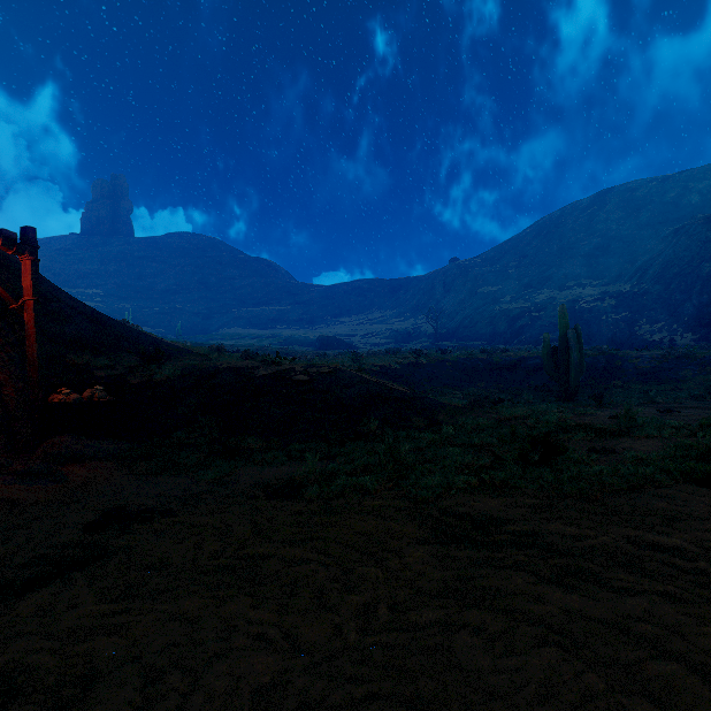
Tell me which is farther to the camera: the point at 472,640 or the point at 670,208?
the point at 670,208

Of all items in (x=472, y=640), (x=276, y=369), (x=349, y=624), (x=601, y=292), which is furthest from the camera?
(x=601, y=292)

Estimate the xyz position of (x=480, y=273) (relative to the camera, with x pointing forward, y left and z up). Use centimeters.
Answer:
(7972, -2681, 1760)

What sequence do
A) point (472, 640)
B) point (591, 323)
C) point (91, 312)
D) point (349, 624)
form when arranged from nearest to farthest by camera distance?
point (472, 640)
point (349, 624)
point (91, 312)
point (591, 323)

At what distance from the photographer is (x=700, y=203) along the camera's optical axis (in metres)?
60.1

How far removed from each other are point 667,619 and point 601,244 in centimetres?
8069

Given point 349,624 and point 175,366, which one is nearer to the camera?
point 349,624

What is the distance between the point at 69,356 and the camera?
397 inches

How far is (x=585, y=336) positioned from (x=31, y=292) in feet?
154

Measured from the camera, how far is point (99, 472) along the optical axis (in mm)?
6258

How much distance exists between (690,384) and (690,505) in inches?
806

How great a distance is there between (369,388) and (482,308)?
56.3 metres

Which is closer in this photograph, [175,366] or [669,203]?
[175,366]

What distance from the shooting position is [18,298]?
7739 mm

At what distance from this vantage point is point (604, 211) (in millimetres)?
72755

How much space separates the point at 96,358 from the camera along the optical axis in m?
10.6

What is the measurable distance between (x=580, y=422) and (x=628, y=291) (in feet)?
162

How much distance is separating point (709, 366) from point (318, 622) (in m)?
27.1

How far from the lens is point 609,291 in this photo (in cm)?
4983

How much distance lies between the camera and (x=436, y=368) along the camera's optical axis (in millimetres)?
22775

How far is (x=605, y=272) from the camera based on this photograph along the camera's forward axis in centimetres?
5944

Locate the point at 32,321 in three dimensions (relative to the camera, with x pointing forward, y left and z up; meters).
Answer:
(7.79, 6.89, 0.72)

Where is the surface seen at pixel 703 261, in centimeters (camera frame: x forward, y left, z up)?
(4177, -3886, 1043)
